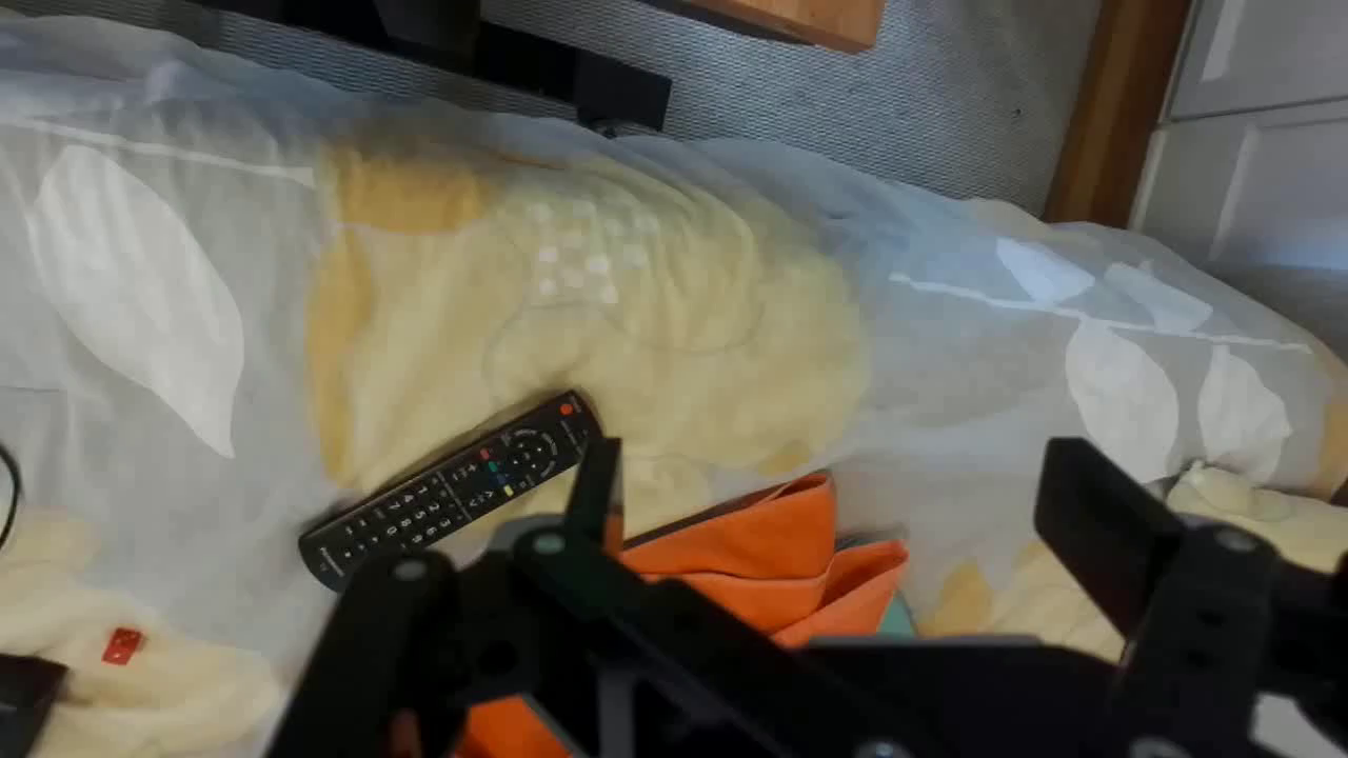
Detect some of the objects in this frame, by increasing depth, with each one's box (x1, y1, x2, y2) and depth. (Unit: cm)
black plastic object: [0, 654, 67, 758], 48.5 cm
small red object: [102, 627, 144, 665], 50.3 cm
black remote control: [299, 392, 601, 591], 52.1 cm
orange cloth: [458, 474, 907, 758], 59.8 cm
white door: [1130, 101, 1348, 270], 109.9 cm
white door: [1170, 0, 1348, 119], 117.4 cm
wooden furniture: [1044, 0, 1190, 227], 135.1 cm

